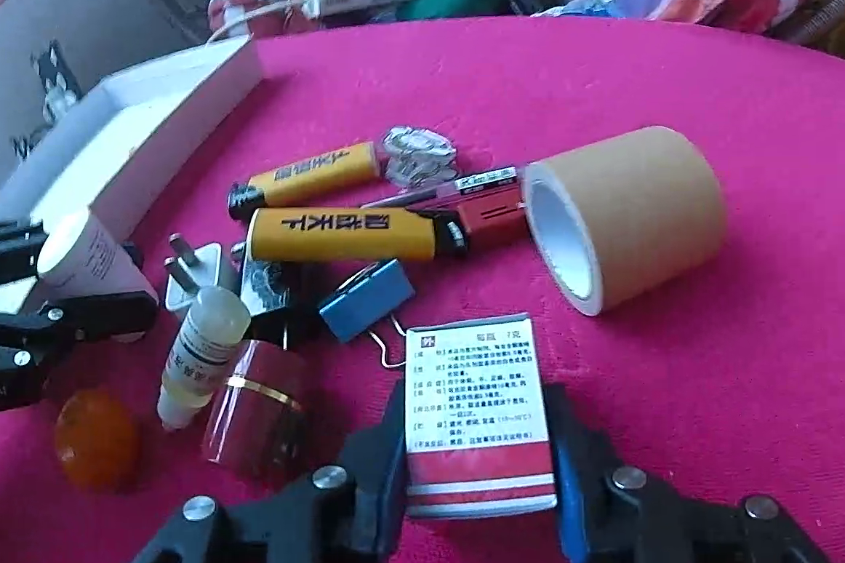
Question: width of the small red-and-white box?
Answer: 0.032m

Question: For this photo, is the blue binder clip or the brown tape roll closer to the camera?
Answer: The brown tape roll

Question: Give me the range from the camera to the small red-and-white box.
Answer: 0.096m

